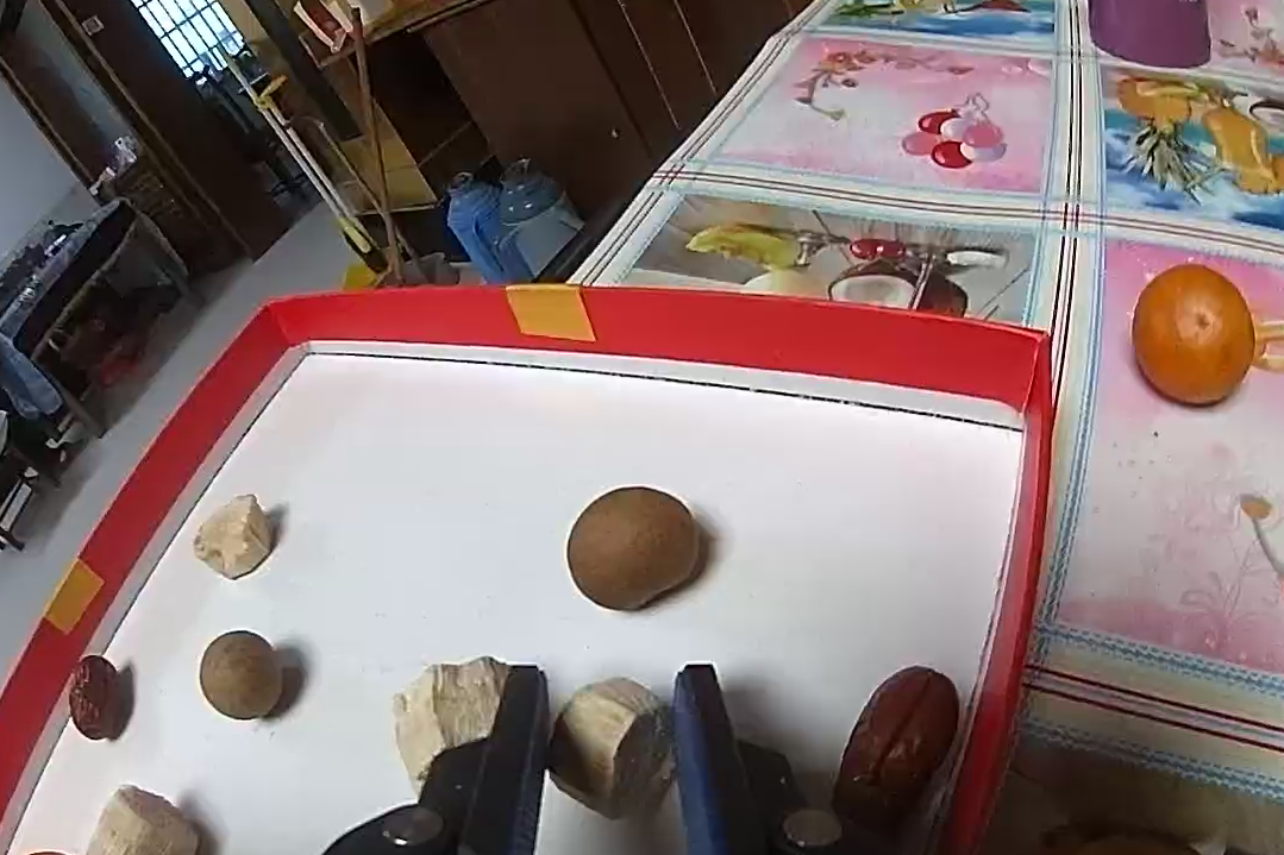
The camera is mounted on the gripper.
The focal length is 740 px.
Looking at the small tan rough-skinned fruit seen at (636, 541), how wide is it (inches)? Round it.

1 inch.

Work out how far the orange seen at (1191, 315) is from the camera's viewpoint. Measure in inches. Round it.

5 inches.

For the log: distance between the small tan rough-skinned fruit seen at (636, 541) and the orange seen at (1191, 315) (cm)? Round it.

13 centimeters.

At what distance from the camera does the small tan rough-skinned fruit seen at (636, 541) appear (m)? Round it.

0.14 meters.

